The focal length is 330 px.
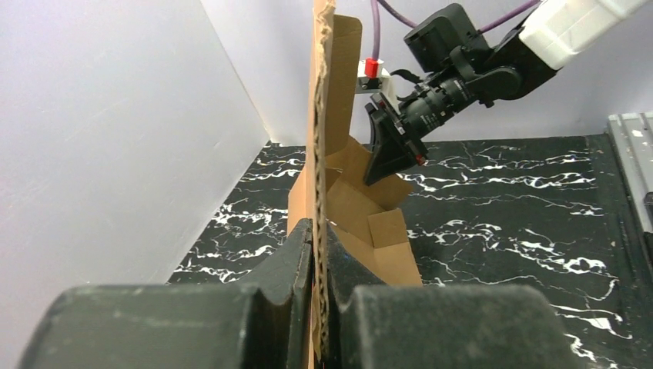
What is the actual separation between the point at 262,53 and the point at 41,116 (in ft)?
1.407

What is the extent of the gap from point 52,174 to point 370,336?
0.611 meters

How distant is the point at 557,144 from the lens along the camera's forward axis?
1.917ft

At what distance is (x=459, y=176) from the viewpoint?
60.5 centimetres

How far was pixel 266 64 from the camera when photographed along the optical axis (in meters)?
0.758

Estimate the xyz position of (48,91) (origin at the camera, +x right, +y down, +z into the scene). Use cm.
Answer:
(-40.0, -14.2, 48.3)

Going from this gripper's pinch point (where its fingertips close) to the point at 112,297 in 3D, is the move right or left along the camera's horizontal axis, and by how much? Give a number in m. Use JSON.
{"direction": "left", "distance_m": 0.018}

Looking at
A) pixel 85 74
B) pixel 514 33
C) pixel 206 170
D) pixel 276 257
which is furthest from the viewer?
pixel 206 170

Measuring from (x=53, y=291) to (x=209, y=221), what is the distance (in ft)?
1.013

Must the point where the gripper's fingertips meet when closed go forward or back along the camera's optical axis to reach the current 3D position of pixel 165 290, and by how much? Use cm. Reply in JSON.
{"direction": "back", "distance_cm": 11.7}

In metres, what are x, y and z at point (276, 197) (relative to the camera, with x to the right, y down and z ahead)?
(-0.097, 0.022, 0.730)

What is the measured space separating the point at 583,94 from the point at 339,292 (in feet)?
2.300

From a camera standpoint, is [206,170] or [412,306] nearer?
[412,306]

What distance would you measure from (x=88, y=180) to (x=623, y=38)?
86.1 cm

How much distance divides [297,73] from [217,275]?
1.511ft

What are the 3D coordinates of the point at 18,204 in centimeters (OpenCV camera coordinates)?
(-41.8, 2.4, 45.4)

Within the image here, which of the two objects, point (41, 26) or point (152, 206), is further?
point (152, 206)

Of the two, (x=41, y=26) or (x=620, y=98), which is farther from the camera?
(x=620, y=98)

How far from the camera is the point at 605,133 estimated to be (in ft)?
1.901

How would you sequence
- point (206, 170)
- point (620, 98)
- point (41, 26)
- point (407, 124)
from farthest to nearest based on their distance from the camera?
point (206, 170)
point (620, 98)
point (41, 26)
point (407, 124)

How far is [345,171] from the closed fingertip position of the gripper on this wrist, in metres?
0.338

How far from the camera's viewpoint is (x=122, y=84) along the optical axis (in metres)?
0.575

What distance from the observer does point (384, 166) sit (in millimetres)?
478

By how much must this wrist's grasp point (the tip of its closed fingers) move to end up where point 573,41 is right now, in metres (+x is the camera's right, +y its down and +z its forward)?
(0.236, -0.153, 0.154)

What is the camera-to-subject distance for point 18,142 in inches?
17.88

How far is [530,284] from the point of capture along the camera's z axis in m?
0.429

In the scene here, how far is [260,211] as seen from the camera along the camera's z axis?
712 millimetres
